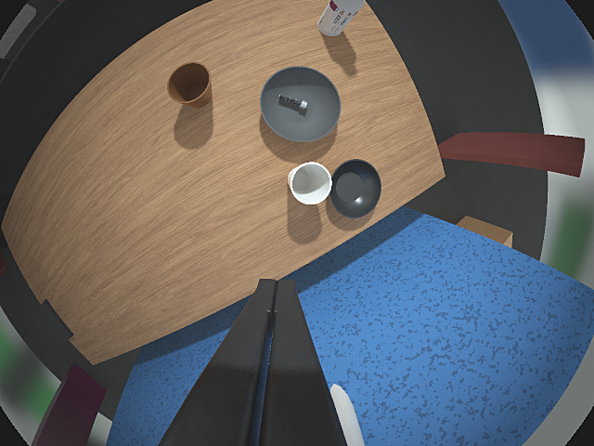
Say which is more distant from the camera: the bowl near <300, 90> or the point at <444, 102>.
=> point at <444, 102>
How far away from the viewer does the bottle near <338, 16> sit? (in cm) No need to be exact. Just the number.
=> 29
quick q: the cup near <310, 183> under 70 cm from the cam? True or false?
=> True
